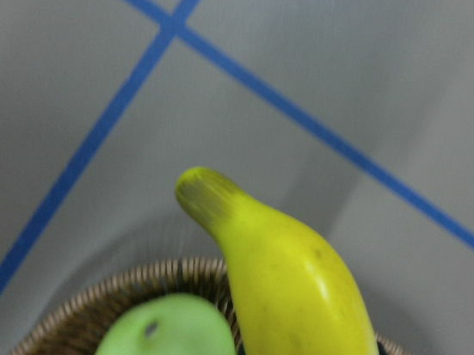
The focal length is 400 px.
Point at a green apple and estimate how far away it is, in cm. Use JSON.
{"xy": [178, 324], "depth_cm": 20.6}
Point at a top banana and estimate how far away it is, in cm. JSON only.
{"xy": [298, 303], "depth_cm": 11.0}
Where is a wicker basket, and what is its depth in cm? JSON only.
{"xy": [73, 329], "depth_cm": 21.8}
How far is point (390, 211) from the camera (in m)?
0.293
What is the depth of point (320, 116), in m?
0.278
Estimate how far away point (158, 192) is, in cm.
25.5
